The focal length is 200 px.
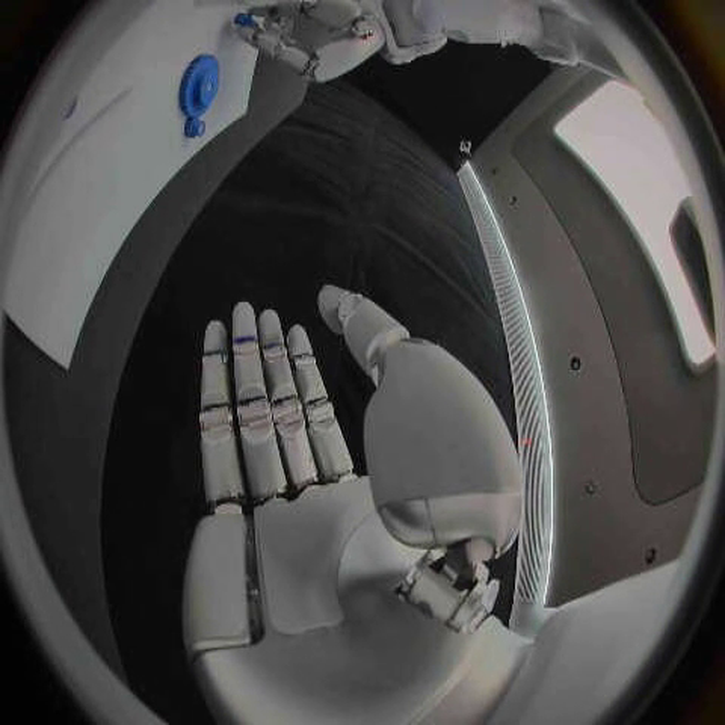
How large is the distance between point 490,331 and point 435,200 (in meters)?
1.045

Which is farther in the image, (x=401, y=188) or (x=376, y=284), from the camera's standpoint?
(x=401, y=188)

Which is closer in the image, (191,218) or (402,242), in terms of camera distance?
(191,218)

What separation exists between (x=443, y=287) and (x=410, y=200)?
0.610 metres

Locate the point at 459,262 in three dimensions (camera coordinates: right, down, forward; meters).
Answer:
(0.800, -0.620, 1.385)

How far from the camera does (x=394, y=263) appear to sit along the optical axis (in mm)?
972

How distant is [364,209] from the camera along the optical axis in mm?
982

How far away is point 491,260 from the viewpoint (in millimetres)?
1676

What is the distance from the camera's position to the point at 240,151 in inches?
10.93

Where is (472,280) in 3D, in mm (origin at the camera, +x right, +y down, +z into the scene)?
(914, -519, 1412)

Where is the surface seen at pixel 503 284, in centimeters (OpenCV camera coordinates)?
(136.4, -57.4, 154.7)

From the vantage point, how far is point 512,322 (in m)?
1.393

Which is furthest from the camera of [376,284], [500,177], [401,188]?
[500,177]

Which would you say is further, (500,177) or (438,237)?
(500,177)

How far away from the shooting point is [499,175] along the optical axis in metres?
1.663

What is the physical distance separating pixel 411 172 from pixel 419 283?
1.097m

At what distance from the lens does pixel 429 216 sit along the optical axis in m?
1.350

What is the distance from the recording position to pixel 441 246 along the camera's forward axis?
129.6 cm

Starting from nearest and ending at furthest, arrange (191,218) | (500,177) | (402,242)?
(191,218) < (402,242) < (500,177)

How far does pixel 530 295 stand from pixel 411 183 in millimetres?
1236

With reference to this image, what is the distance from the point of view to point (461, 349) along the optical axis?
3.479 feet

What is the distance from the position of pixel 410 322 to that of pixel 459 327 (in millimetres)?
428

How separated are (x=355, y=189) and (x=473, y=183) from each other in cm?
224.4
